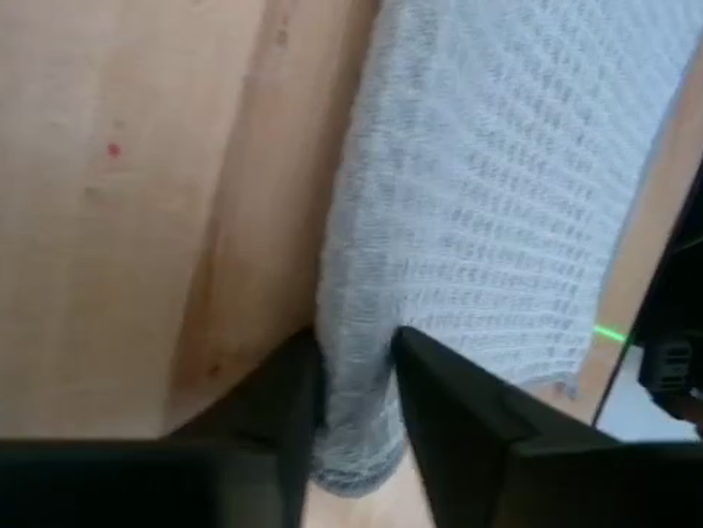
The point at column 358, row 465 or the point at column 547, row 56, farther from camera?
Answer:
point at column 547, row 56
Give me the depth of the point at column 571, row 187. Answer in mm. Digits only.
Answer:
187
Camera-to-point at column 226, row 31 range, in mm? Digits only.
Answer:
64
What distance separates the point at column 381, row 433 from the camera, in mm? Digits only.
Answer:
119
Estimate how far from the lens the point at column 198, row 379 is. Answer in mm. Digits only.
Answer:
77
